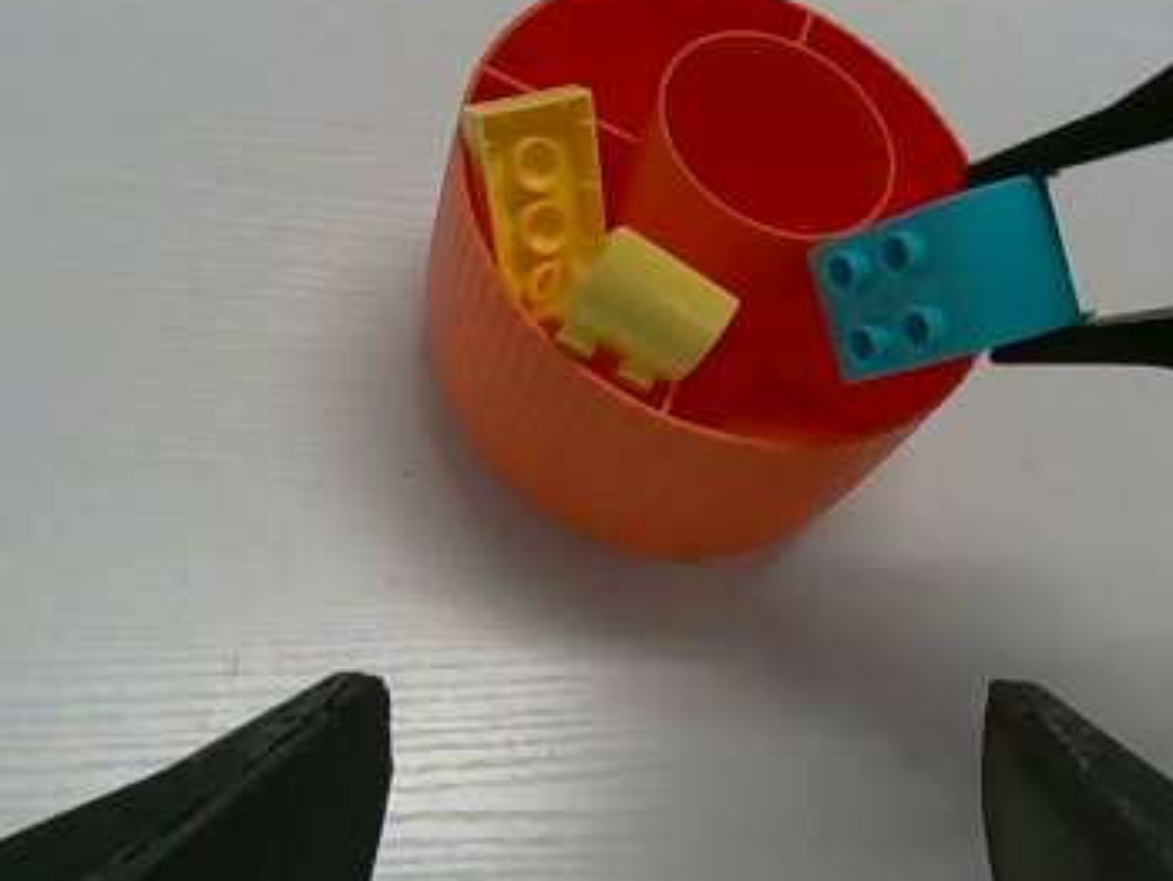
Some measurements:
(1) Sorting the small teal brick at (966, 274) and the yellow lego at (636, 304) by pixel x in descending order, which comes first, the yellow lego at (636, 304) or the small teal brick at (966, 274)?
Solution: The small teal brick
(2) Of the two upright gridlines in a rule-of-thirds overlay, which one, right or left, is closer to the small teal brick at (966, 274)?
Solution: Right
